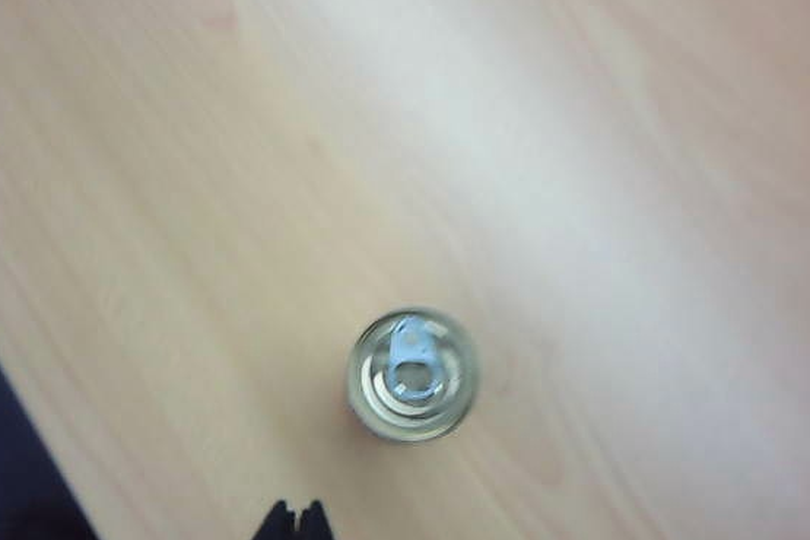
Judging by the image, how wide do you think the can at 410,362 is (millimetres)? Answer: ~54 mm.
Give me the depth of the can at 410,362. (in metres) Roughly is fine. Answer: ~0.27 m.
